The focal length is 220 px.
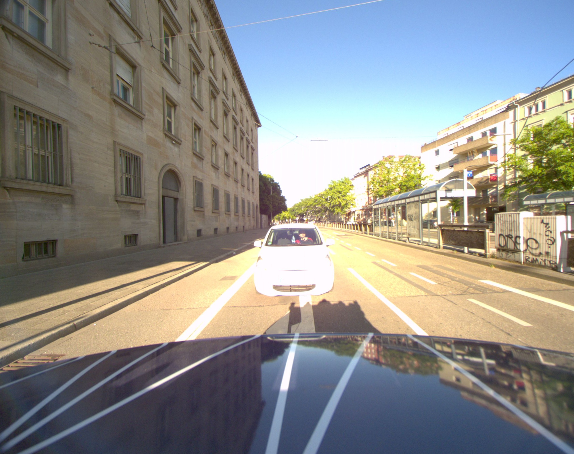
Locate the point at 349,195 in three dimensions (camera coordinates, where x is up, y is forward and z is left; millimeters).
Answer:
(9166, 63658, -18582)

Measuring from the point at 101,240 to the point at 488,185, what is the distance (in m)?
42.2

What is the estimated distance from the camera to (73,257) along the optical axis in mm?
7575

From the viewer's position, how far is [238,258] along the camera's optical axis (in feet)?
34.3

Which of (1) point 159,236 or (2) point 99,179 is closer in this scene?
(2) point 99,179

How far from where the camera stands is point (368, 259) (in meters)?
8.82

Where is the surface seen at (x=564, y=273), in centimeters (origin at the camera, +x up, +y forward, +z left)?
(-111, 489, -663)

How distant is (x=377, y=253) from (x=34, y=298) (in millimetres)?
10843

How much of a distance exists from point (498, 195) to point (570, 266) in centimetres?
3332

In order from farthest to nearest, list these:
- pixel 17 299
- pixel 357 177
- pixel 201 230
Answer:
1. pixel 357 177
2. pixel 201 230
3. pixel 17 299

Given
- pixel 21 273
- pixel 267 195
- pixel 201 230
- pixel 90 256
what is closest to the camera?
pixel 21 273

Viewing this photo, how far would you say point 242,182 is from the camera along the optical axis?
29.1m

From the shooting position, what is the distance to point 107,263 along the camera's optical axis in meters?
8.61

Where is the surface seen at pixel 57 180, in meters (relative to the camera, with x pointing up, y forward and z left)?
(1.45, 7.15, 7.14)

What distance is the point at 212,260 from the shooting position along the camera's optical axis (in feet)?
31.5

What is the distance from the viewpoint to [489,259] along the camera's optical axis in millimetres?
7000

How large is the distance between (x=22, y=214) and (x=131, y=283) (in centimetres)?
353

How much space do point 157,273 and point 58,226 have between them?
327 cm

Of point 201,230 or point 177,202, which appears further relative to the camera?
point 201,230

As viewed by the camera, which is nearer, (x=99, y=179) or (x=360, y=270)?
(x=360, y=270)

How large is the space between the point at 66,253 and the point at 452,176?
45.7 m

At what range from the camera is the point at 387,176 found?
40.3 meters

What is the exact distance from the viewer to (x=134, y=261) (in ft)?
29.7
